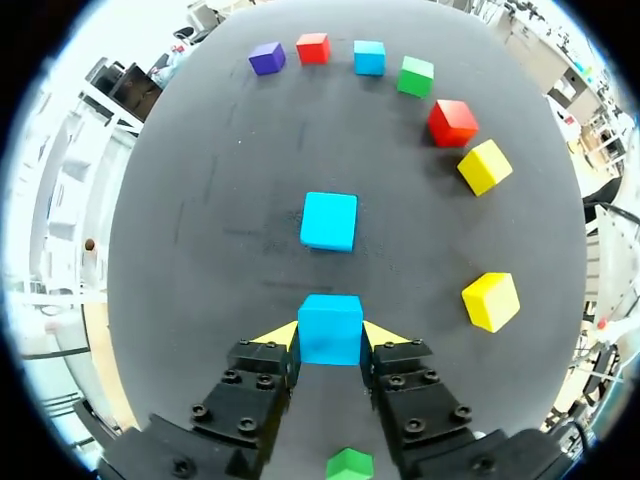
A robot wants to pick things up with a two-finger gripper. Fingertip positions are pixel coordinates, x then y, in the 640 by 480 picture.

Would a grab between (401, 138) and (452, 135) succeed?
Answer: No

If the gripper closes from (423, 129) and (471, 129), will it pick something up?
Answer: Yes

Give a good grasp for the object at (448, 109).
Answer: [[418, 119], [475, 137]]

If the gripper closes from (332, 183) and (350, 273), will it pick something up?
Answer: Yes

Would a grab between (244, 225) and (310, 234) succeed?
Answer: No

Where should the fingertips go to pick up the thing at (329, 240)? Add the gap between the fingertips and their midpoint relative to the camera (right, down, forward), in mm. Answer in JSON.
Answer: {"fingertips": [[294, 224], [370, 230]], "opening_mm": 53, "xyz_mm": [2, -12, 143]}

